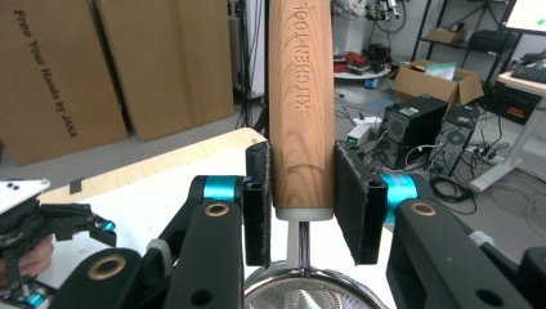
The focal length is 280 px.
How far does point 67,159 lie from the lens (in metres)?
1.747

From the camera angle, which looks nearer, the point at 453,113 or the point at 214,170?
the point at 214,170

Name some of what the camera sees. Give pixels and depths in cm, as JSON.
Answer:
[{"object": "wooden handle", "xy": [299, 110], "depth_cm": 8.8}]

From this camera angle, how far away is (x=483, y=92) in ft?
8.190

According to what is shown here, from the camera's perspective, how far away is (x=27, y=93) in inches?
59.21

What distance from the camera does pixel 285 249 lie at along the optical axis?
17.91 inches

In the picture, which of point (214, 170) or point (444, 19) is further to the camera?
point (444, 19)

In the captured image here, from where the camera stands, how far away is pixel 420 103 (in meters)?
1.683

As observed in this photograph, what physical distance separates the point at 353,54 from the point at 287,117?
3.101 m

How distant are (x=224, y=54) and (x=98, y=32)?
2.568 ft

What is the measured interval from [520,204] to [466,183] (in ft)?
0.857

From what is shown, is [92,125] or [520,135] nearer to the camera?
[520,135]

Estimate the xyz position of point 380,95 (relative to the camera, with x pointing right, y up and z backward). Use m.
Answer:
(1.070, 0.578, -2.770)

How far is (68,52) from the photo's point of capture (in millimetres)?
1528

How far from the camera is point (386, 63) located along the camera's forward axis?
3136 millimetres

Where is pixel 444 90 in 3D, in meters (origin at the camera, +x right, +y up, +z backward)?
(1.382, 0.509, -2.232)

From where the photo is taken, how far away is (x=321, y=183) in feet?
0.280

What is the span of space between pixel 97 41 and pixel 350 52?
2314 mm
